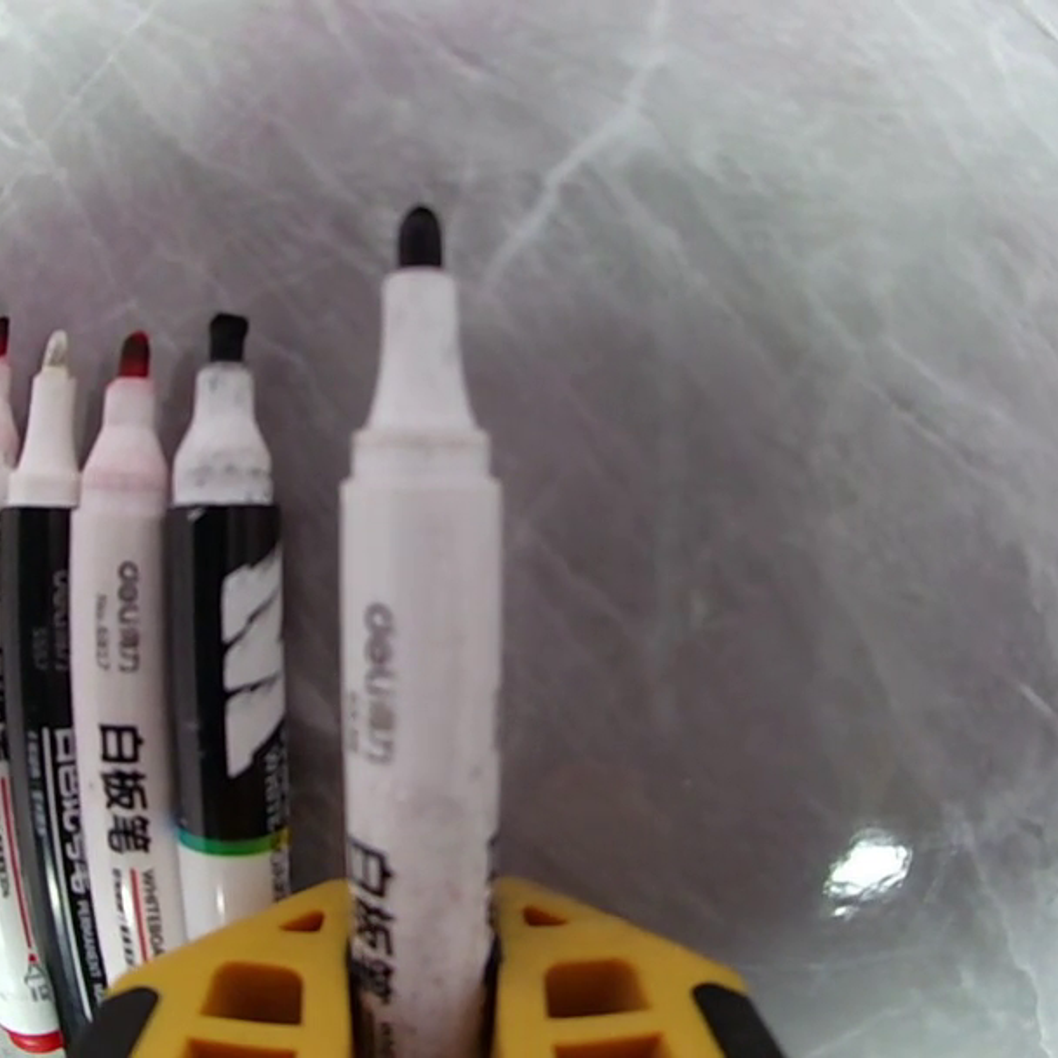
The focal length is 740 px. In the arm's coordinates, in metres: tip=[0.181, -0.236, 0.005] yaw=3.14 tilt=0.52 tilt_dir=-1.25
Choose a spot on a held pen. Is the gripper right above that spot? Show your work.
Held pen: pixel (418, 662)
Spot straight below the gripper: (447, 907)
Gap right in the image ≈ 0.002 m
Gap up in the image ≈ 0.039 m
Image right, in the arm's axes = (cos(yaw), sin(yaw)) = (cos(3.14), sin(3.14)) = (-1.000, 0.002)
Image up, in the arm's axes = (-sin(yaw), cos(yaw)) = (-0.002, -1.000)
Move = gap right · image right + gap up · image up = 0.002 · (-1.000, 0.002) + 0.039 · (-0.002, -1.000) = (-0.002, -0.039) m
Target = tip + move = (0.181, -0.236) + (-0.002, -0.039) = (0.179, -0.275) m
Distance to move = √((-0.002)² + (-0.039)²) = 0.039 m
Lined up (within 0.02 m)? 0.039 ≥ 0.02, so no
